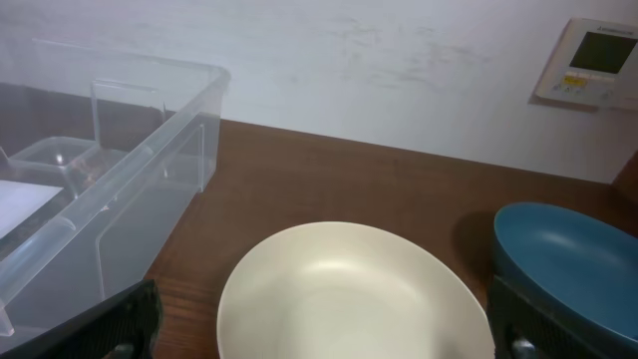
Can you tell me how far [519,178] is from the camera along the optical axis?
1.978ft

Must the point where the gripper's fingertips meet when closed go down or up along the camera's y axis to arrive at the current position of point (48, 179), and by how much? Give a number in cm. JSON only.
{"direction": "up", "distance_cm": 3.4}

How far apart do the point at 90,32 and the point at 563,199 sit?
0.877m

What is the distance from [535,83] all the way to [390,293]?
484 millimetres

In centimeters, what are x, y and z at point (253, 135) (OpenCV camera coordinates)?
(-11.3, -7.9, 58.8)

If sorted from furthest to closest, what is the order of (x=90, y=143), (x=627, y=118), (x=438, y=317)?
(x=627, y=118) → (x=90, y=143) → (x=438, y=317)

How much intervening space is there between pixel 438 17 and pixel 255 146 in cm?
36.4

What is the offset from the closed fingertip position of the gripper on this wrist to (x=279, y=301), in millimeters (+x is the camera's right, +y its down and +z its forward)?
(-32, 74, 190)

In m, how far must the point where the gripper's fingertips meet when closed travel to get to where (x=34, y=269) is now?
0.128

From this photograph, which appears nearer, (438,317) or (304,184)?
(438,317)

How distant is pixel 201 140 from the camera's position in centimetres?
37.6

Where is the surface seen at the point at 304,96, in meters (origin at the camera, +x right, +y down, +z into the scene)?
(-0.021, -0.152, 0.598)

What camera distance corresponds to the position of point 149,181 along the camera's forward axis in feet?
0.819

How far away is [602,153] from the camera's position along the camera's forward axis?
24.07 inches

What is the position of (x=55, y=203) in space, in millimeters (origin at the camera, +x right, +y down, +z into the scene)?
(-285, 28, 350)

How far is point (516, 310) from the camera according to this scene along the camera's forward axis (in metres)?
0.076

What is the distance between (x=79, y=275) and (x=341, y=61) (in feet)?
1.614

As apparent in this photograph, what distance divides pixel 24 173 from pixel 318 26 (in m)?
0.460

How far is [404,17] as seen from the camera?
52.3 centimetres

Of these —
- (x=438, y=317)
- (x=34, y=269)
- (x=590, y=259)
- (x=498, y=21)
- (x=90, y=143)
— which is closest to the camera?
(x=34, y=269)

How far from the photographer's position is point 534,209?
0.410m

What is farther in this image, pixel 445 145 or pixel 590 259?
pixel 445 145

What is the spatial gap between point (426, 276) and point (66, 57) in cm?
50.0

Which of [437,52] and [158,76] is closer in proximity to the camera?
[158,76]

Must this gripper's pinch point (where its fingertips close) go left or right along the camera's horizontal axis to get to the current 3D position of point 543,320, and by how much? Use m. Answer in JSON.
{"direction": "right", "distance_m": 0.049}

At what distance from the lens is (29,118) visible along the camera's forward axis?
0.424m

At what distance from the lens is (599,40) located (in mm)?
513
